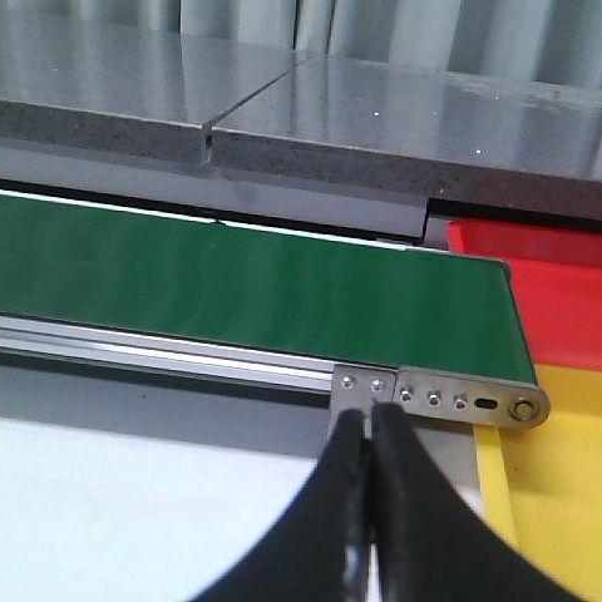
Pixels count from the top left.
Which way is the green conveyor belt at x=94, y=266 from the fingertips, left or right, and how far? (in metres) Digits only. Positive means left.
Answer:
0.172
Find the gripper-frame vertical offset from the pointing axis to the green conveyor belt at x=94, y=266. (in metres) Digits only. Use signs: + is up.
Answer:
-0.052
